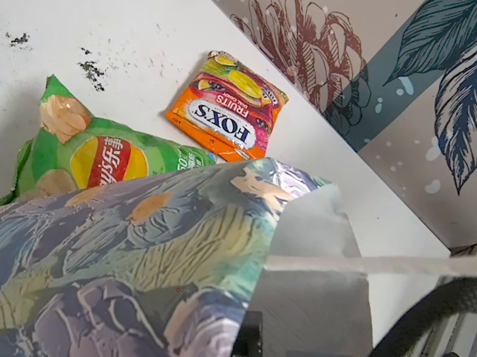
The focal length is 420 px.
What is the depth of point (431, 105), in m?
0.593
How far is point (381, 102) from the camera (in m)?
0.643
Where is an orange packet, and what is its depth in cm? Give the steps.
Location: (228, 106)
Edges: (190, 82), (269, 138)
Apparent size = √((269 - 190)² + (138 - 82)²) = 97 px
Actual size ≈ 12.5 cm
Distance from the camera = focal length · actual size / apparent size = 420 · 12.5 / 97 = 54.1 cm
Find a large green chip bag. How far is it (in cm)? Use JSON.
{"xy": [84, 150], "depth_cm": 39.3}
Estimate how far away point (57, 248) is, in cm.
15.7
